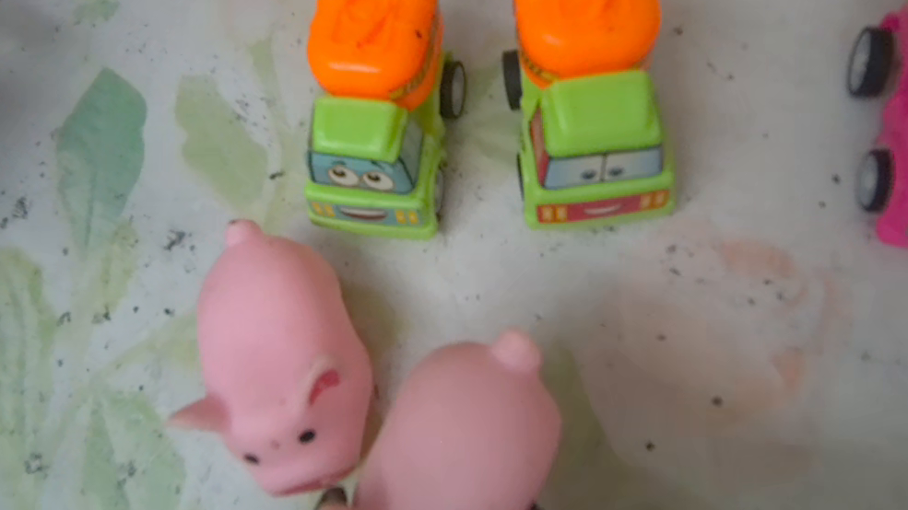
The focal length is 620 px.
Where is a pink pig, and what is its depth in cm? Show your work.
Position in the image: (284, 355)
Edge pixels: (198, 342), (373, 384)
Span in the image = √((373 − 198)² + (384 − 342)²) = 180 px
True span ≈ 3.5 cm
Depth = focal length × true span / span in the image = 620 × 3.5 / 180 = 12.1 cm
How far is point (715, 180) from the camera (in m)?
0.128
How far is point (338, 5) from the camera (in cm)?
12.3
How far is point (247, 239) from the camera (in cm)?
12.6
